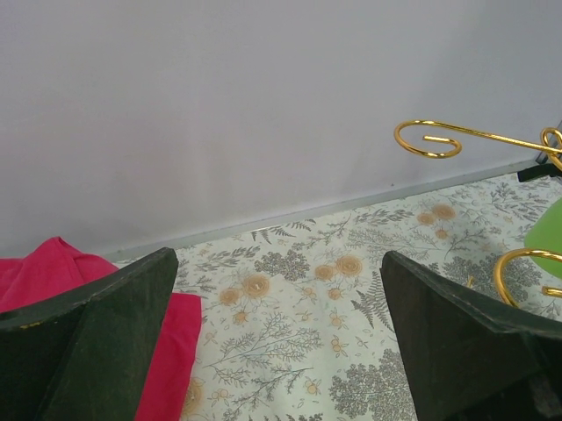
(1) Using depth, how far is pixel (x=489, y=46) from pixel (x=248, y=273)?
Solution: It's about 19.5 in.
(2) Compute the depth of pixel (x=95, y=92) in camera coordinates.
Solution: Close to 15.4 in.
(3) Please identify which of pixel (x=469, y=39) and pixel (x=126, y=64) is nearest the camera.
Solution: The nearer one is pixel (x=126, y=64).
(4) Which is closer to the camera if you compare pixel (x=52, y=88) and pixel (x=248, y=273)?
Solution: Pixel (x=52, y=88) is closer.
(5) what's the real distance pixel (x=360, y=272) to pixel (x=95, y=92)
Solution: The distance is about 16.8 in.
